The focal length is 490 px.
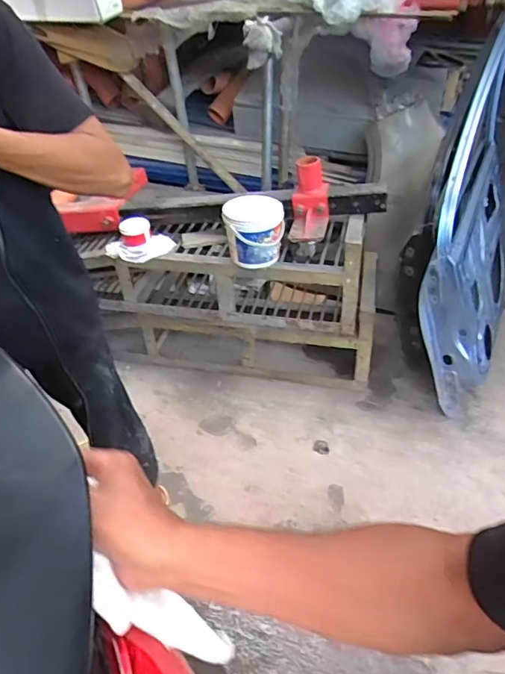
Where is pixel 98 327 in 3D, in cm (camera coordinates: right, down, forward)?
(-31.4, -2.0, 100.5)

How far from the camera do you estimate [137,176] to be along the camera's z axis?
228.3cm

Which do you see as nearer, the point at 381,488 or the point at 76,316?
the point at 76,316

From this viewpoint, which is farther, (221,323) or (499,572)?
(221,323)

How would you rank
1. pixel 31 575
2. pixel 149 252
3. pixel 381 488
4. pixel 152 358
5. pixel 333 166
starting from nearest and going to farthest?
pixel 31 575 → pixel 381 488 → pixel 149 252 → pixel 152 358 → pixel 333 166

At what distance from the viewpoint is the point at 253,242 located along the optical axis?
158.9 centimetres

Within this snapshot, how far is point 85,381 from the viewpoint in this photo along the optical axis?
1018 millimetres

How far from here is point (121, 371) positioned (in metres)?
2.017

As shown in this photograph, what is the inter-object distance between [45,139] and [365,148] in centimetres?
193.0

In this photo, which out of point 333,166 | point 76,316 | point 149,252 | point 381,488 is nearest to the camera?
point 76,316

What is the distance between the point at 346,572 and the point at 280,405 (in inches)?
59.59

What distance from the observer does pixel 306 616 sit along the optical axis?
36.4 cm

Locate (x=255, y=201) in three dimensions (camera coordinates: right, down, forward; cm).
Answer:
(1.0, -45.0, 162.3)

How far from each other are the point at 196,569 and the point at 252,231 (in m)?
1.311

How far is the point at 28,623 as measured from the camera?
29.5cm

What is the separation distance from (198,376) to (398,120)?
1473 millimetres

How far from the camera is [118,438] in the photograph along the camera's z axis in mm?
1199

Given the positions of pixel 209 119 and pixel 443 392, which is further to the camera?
pixel 209 119

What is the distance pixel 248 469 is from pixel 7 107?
1283 millimetres

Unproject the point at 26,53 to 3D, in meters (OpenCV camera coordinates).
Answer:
(-0.321, -0.403, 0.695)

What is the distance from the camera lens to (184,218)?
1781mm

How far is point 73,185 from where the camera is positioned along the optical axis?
2.473 ft

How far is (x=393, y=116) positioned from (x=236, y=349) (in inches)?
49.99
